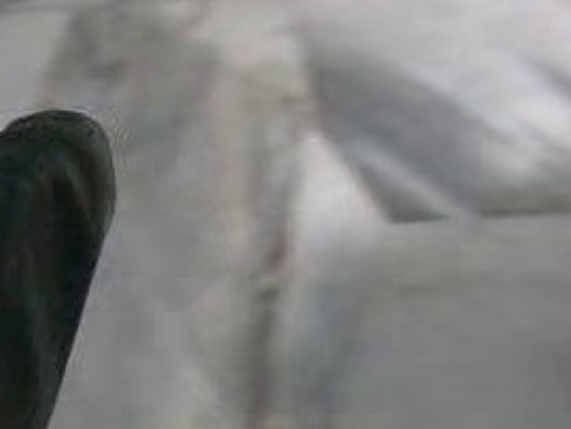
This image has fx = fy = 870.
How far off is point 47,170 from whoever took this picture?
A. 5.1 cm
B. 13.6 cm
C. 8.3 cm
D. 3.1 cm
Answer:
C
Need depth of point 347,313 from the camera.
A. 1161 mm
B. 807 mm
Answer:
B
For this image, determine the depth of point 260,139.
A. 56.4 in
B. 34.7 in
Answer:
B
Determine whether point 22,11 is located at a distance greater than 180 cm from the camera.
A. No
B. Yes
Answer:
A
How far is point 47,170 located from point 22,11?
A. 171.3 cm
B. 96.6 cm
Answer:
B
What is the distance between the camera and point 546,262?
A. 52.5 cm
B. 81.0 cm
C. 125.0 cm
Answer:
B
